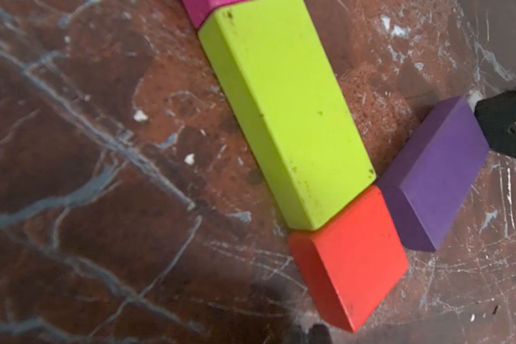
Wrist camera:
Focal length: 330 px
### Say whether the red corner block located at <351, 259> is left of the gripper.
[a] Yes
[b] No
[b] No

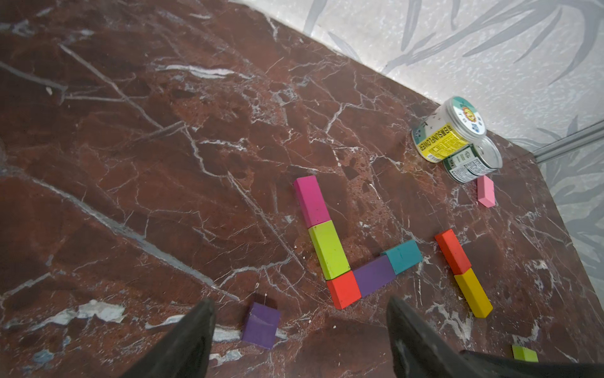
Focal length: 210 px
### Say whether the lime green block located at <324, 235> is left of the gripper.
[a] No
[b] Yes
[a] No

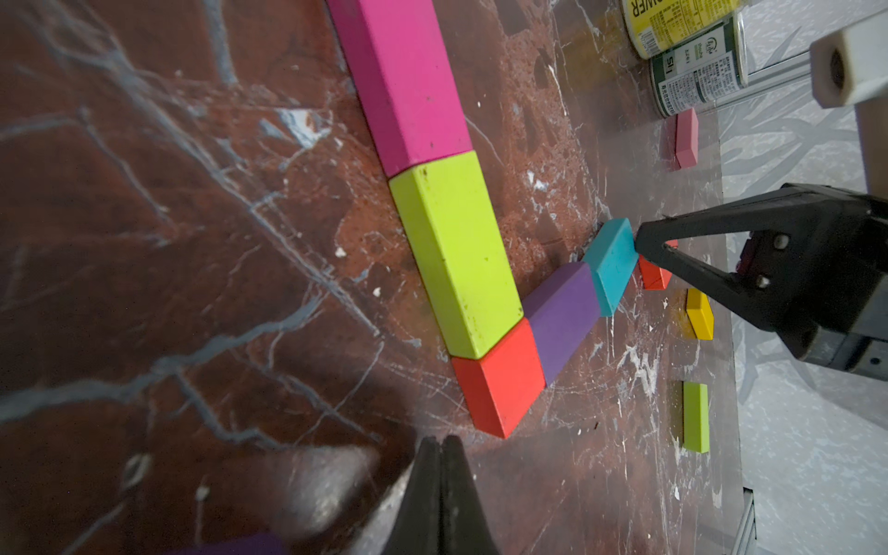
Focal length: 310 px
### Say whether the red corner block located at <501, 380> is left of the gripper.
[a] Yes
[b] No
[b] No

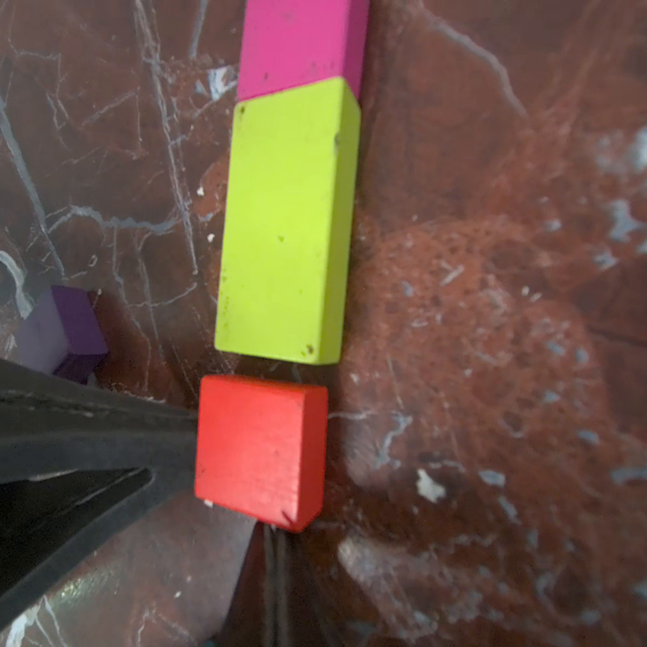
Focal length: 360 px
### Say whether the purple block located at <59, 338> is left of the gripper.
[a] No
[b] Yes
[b] Yes

